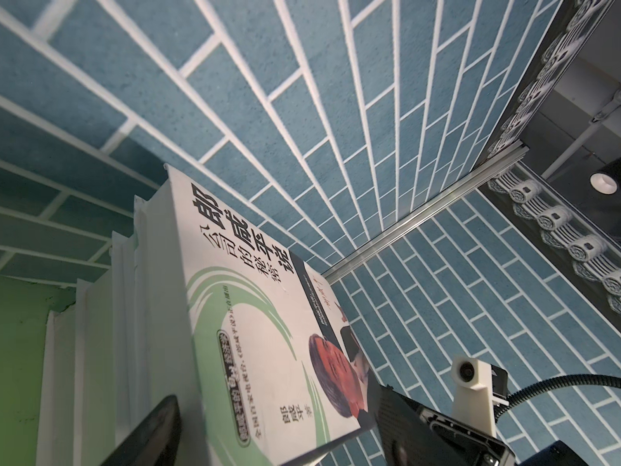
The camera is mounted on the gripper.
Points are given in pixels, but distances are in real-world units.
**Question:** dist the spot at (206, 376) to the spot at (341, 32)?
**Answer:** 250 millimetres.

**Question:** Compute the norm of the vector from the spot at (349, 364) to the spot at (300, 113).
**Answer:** 241 millimetres.

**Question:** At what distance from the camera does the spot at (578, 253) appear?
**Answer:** 638 millimetres.

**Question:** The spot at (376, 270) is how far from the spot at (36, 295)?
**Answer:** 706 millimetres.

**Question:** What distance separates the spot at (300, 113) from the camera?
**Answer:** 268 millimetres.

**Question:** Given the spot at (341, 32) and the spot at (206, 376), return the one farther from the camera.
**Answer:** The spot at (341, 32).

